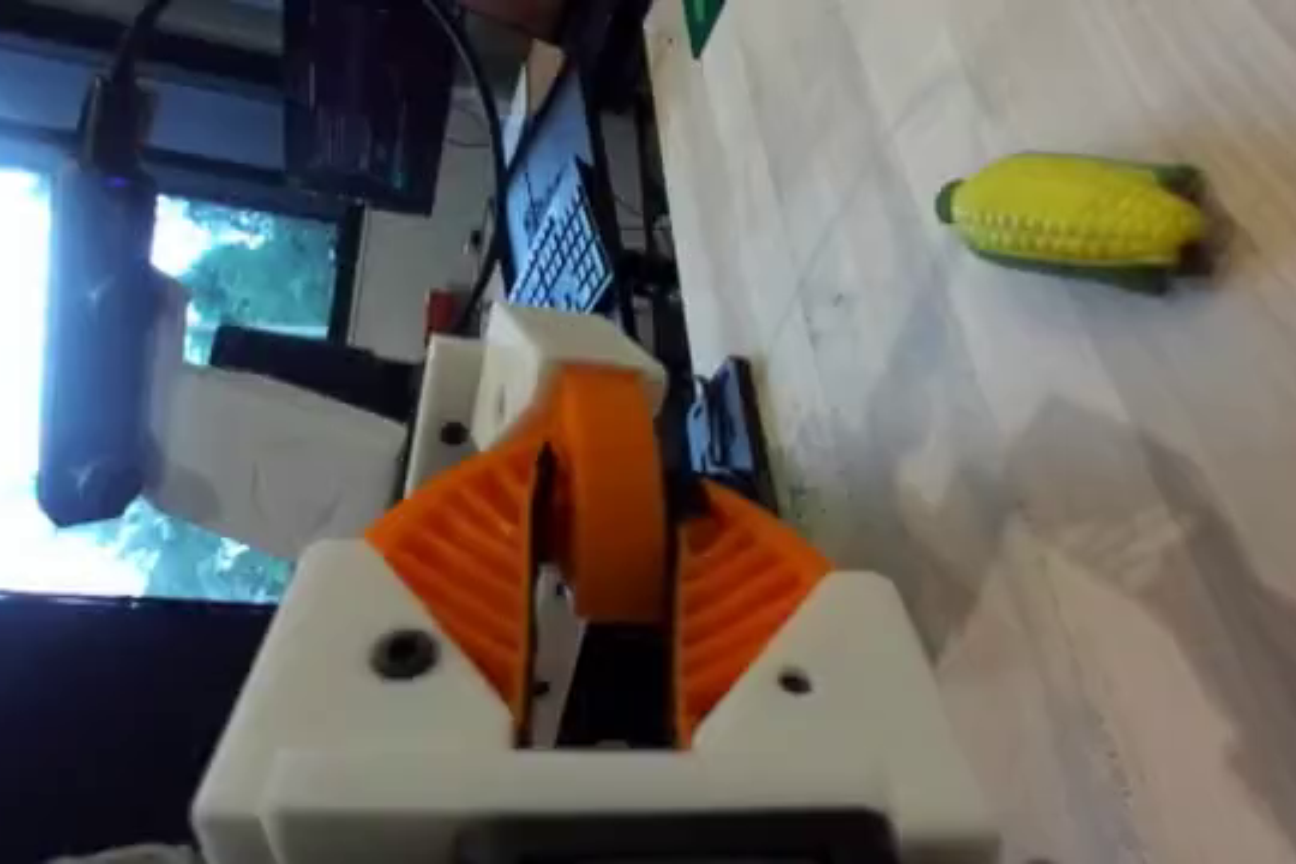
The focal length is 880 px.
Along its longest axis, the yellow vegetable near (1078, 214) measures 87 millimeters.
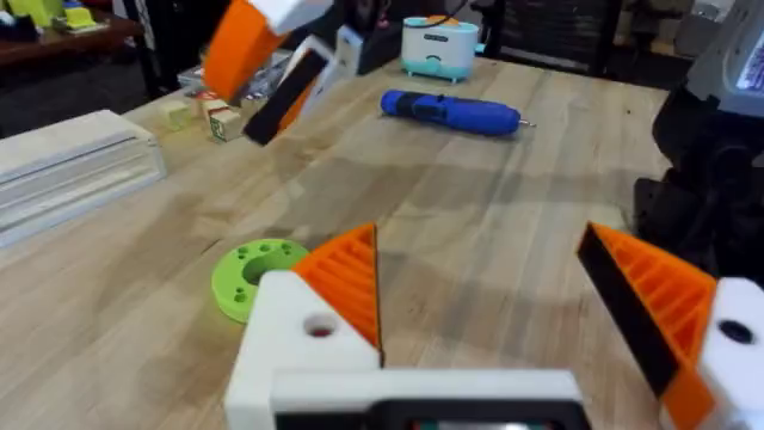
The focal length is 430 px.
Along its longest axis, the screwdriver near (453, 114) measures 207 millimeters.
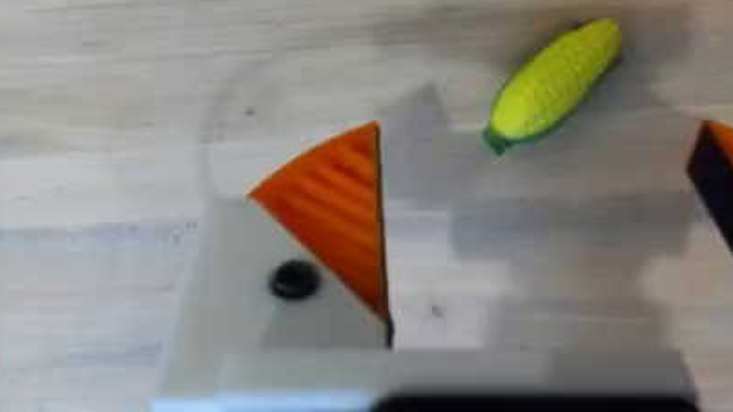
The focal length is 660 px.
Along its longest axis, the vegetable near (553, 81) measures 92 millimeters.
